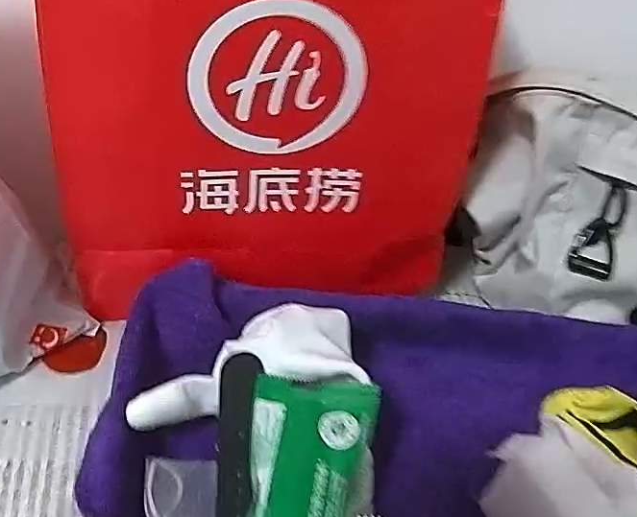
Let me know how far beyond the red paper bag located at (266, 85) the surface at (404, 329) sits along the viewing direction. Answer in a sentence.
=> The gap is 0.059 metres.
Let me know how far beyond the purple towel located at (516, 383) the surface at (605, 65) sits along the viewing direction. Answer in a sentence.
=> The gap is 0.094 metres.
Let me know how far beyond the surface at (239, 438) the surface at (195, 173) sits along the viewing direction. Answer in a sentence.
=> The gap is 0.070 metres.
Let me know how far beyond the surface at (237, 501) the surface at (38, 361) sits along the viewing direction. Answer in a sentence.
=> The gap is 0.097 metres.
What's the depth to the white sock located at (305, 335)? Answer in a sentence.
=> That's 0.270 metres.
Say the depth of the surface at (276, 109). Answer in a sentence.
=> It's roughly 0.292 metres from the lens.
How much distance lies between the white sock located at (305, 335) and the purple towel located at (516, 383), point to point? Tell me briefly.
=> Best guess: 0.153 metres.
